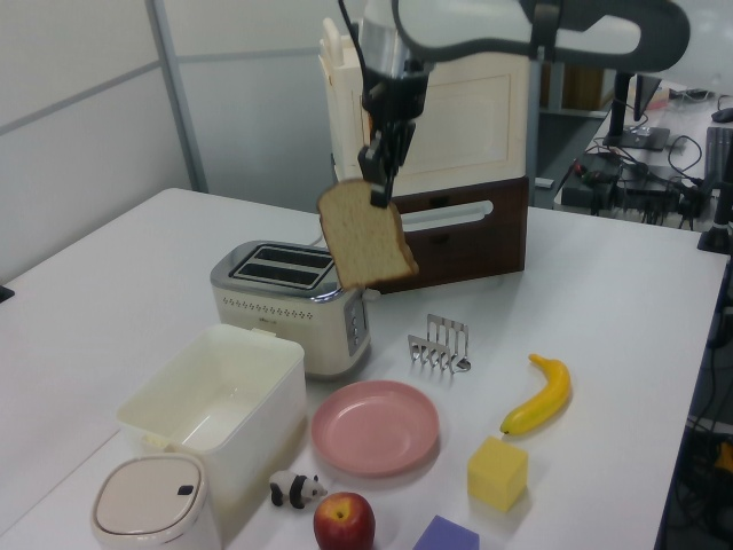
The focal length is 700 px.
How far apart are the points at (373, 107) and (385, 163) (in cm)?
7.8
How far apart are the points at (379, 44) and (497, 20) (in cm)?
18.5
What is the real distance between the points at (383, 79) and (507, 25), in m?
0.226
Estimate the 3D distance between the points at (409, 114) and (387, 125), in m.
0.028
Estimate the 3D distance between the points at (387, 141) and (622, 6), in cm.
32.5
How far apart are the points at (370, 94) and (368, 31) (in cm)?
7.1
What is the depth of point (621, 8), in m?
0.561
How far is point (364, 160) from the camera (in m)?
0.816
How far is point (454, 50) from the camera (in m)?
0.633
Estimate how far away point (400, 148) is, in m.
0.866
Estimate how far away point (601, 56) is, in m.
0.584
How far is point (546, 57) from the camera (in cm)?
60.3
